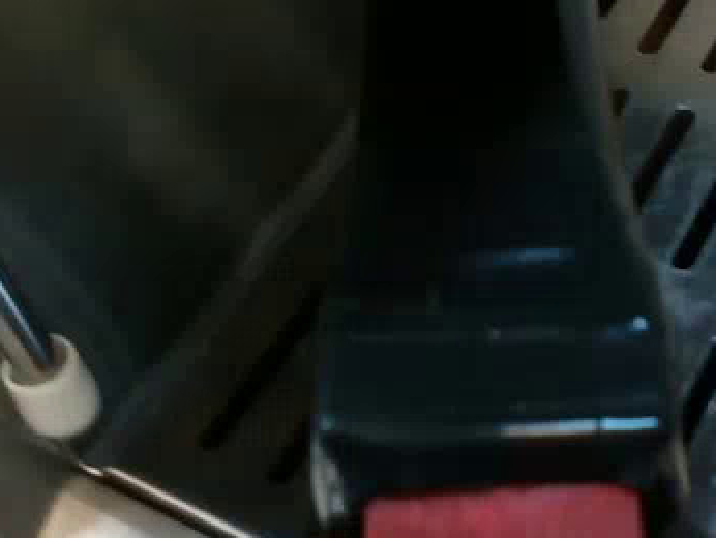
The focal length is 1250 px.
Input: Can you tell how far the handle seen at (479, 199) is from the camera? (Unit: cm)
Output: 9.7 cm.
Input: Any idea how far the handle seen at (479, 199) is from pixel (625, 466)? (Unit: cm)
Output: 2.4 cm.
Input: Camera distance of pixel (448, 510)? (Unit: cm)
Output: 8.4 cm.
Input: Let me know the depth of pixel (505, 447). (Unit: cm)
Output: 8.4 cm.
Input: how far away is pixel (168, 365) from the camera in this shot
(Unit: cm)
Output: 25.0 cm.
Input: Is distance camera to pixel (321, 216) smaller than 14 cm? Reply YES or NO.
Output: NO.
